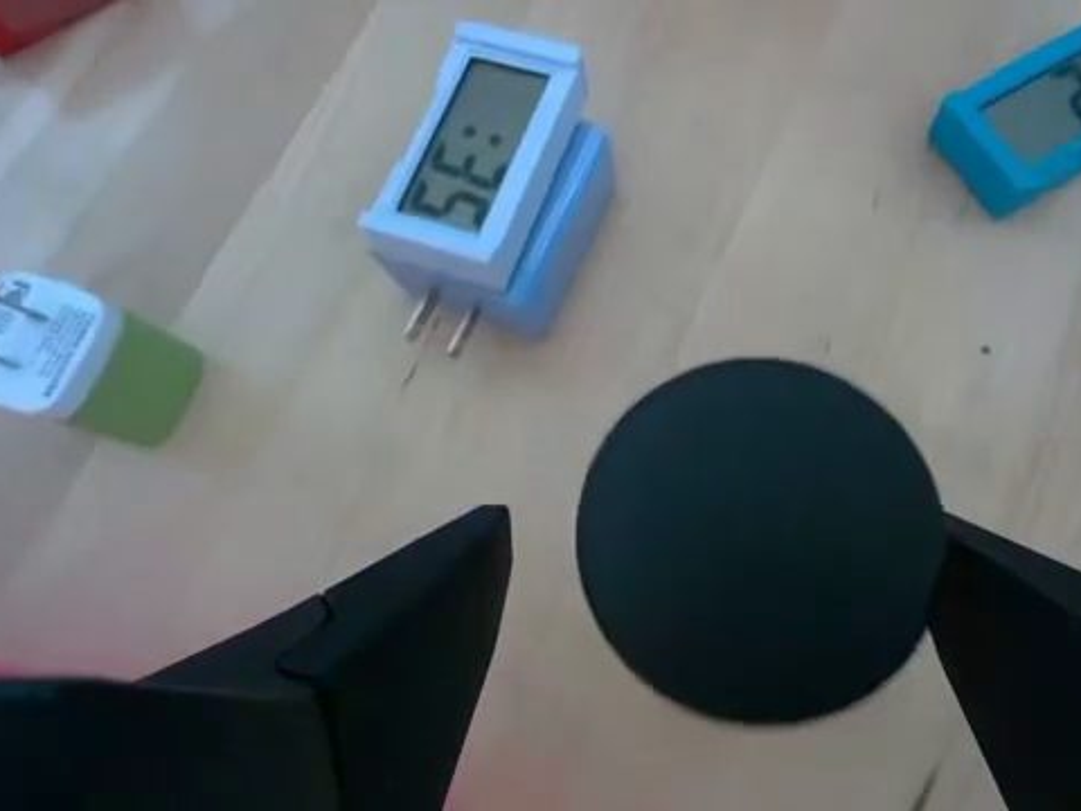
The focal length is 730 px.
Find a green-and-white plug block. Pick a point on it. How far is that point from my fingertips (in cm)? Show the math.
Where the fingertips would meet: at (709, 540), depth ≈ 11.0 cm
Green-and-white plug block: at (61, 359), depth ≈ 17.1 cm
Forward = object depth - fingertip depth = 17.1 - 11.0 = 6.1 cm
Right of the fingertips ≈ -14.8 cm
Down from the fingertips ≈ -3.2 cm
Total distance = √(forward² + right² + down²) = √(6.1² + (-14.8)² + (-3.2)²) = 16.3 cm
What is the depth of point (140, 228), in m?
0.224
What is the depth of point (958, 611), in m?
0.093
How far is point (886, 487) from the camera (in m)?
0.083
